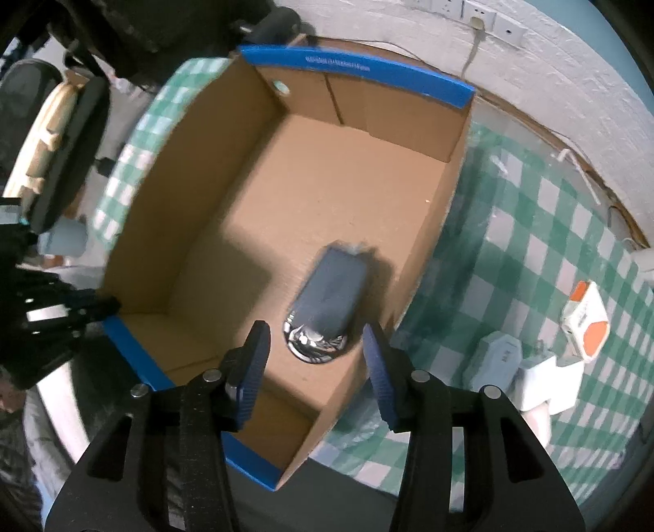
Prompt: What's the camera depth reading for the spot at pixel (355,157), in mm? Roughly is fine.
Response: 247

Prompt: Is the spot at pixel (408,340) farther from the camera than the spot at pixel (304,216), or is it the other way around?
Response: spot at pixel (304,216)

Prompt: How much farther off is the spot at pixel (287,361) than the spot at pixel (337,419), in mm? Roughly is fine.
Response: 109

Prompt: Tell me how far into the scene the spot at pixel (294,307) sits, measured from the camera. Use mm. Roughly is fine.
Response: 213

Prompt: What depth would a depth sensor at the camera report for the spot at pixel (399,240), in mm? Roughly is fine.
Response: 225

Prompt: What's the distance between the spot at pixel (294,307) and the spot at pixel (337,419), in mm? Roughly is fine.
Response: 106

